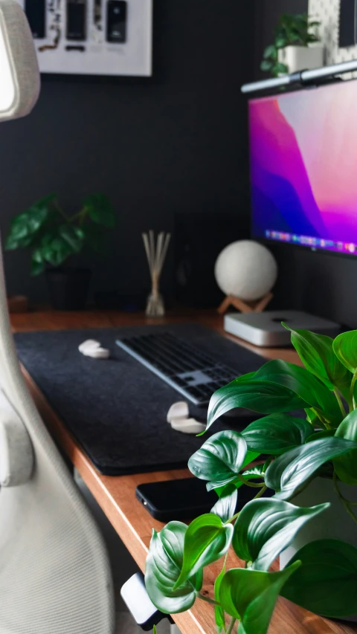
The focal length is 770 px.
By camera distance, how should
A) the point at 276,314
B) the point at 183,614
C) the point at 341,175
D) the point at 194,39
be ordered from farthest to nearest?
the point at 194,39 → the point at 276,314 → the point at 341,175 → the point at 183,614

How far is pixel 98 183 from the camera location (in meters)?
2.29

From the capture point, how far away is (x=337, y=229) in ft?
5.17

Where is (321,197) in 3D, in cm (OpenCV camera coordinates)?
(30, -25, 162)

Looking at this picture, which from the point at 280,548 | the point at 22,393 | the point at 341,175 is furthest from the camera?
the point at 341,175

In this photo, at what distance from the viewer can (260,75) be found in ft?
7.68

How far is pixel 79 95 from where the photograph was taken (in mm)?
2234

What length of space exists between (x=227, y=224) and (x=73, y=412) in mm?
1154

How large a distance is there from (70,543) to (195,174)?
4.99ft

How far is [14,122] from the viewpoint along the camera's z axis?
7.25 feet

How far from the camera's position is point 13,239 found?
207 centimetres

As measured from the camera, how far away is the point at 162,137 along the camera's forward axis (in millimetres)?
2322

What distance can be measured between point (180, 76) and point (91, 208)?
532 millimetres

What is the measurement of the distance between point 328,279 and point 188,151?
65cm

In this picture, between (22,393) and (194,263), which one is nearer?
(22,393)

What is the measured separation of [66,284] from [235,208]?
2.10ft

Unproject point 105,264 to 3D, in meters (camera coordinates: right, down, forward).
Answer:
(-0.22, -0.16, 2.33)

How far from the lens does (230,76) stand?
2371mm

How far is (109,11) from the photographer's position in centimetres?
219

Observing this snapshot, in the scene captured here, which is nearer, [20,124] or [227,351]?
[227,351]

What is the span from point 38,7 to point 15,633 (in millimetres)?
1713

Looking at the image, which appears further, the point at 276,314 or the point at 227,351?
the point at 276,314

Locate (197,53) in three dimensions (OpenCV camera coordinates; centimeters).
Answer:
(6, -79, 232)
